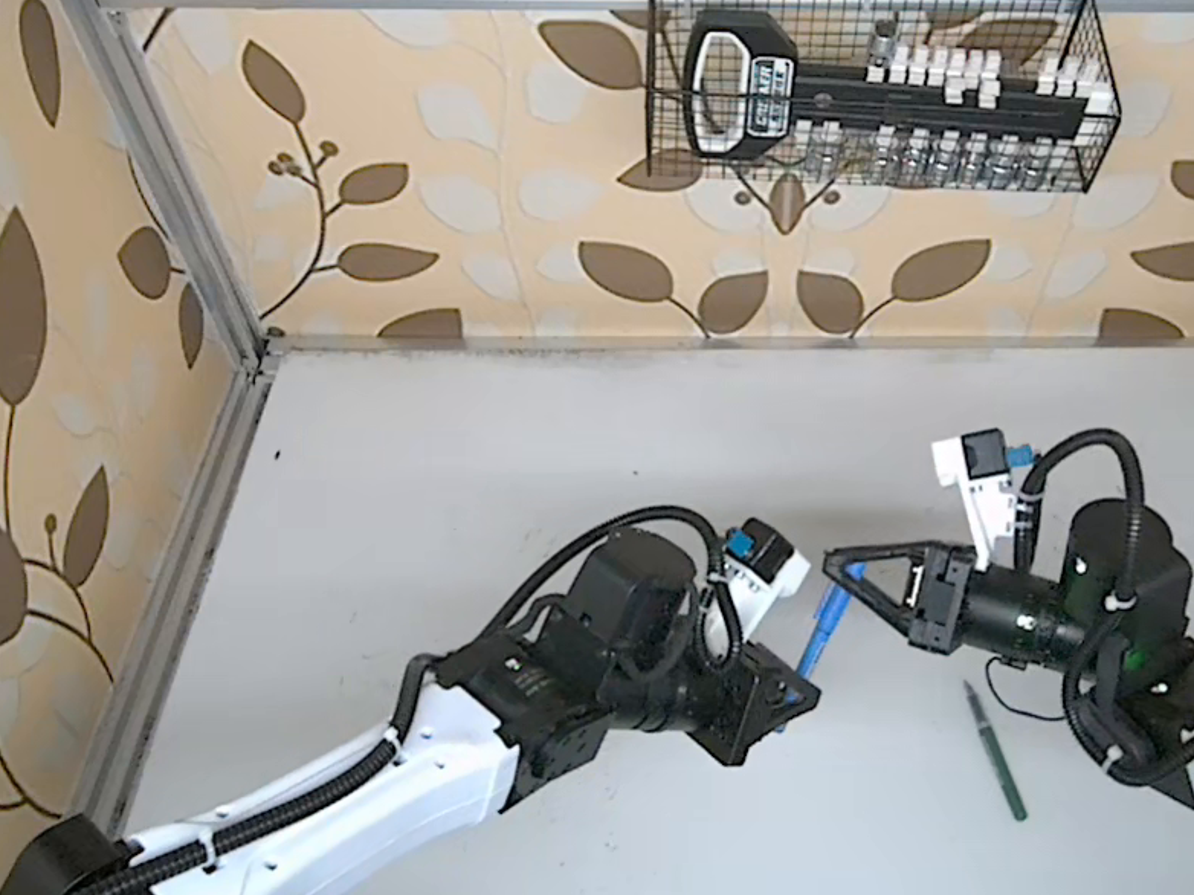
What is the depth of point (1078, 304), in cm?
121.6
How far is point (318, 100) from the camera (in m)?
1.039
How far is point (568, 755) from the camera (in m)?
0.610
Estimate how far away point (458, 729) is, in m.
0.561
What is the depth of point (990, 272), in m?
1.186
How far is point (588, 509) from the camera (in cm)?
76.2
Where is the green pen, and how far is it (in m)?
(1000, 772), 0.914 m
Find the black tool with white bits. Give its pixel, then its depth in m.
(950, 81), 0.831 m
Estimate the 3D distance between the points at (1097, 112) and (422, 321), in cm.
73.2
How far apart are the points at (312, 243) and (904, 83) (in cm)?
65.3
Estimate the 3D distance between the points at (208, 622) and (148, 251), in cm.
36.5
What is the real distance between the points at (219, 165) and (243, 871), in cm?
83.0
